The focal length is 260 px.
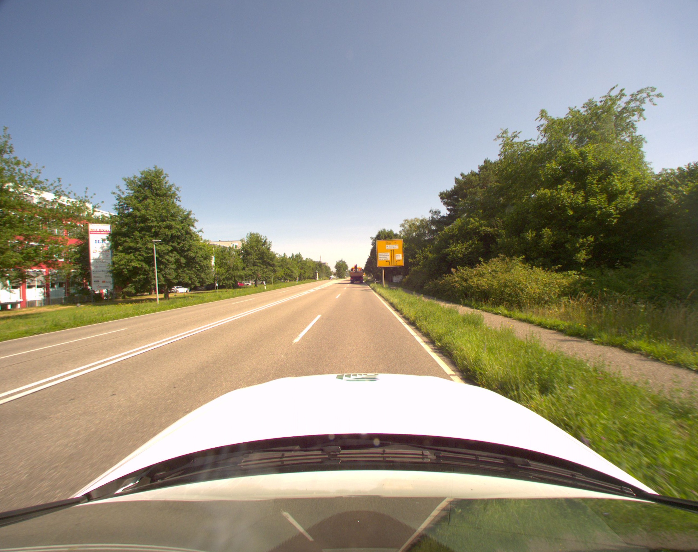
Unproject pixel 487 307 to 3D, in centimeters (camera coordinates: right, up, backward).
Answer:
(569, -137, -1118)

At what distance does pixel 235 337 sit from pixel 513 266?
14139mm

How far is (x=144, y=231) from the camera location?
2580 centimetres

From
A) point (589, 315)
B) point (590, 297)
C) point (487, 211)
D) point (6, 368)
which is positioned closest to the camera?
point (6, 368)

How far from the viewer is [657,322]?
6.88 meters

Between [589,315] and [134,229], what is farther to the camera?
[134,229]

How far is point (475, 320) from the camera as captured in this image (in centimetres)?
737

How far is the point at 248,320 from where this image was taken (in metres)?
9.14

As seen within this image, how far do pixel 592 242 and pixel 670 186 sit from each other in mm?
3710

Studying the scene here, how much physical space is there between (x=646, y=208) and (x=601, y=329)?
11.5 meters

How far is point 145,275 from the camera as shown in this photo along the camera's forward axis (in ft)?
83.5

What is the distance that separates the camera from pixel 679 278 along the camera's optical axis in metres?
8.62

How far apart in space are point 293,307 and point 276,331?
217 inches

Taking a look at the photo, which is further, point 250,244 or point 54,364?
point 250,244

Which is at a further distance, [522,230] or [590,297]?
[522,230]

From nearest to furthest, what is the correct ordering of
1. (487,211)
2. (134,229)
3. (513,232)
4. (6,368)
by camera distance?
(6,368) → (513,232) → (487,211) → (134,229)

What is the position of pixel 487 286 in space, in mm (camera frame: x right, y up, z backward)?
(6637, -585, -13003)

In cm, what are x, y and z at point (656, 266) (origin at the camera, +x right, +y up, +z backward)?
(1143, 30, -985)

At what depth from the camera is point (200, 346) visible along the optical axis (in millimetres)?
5862

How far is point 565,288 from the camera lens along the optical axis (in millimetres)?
10623

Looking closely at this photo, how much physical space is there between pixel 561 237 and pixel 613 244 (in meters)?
2.50

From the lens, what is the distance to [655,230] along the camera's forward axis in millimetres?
12853

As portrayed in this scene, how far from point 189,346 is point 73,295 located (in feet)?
157
